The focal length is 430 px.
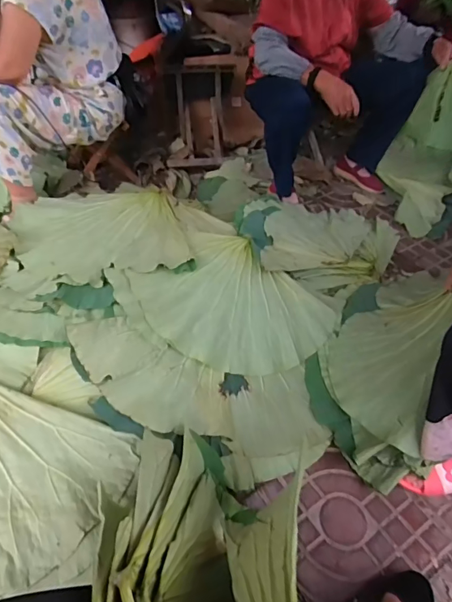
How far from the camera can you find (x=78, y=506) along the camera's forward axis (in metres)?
0.835

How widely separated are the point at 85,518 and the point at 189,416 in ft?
0.938

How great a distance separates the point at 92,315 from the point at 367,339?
67.7 cm

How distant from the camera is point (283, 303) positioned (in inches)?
45.31

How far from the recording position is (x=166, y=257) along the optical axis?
3.519ft

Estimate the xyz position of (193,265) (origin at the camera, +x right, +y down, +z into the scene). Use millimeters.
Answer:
(-81, -89, 1082)

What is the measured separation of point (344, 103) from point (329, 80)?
96mm

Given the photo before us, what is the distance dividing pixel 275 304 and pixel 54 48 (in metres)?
1.084

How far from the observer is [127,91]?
1.623 m

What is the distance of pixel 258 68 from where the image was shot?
156.4cm

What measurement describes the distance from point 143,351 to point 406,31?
1.579 meters

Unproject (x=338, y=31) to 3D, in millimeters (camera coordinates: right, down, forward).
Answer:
(411, -987, 1590)

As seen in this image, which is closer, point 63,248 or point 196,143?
point 63,248

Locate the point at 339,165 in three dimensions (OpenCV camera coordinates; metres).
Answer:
(0.509, -0.605, 1.940)

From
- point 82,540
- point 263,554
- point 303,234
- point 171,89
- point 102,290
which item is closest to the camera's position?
point 263,554

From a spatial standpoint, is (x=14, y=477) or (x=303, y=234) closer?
(x=14, y=477)

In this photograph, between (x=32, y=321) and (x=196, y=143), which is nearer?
(x=32, y=321)

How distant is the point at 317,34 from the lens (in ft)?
5.140

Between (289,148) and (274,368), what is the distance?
0.900 meters

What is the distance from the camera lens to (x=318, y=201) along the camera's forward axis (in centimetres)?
182.0

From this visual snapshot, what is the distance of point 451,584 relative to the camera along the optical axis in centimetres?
80.4

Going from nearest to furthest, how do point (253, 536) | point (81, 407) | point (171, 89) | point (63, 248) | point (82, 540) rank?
point (253, 536)
point (82, 540)
point (81, 407)
point (63, 248)
point (171, 89)

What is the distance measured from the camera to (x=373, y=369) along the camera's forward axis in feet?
3.308
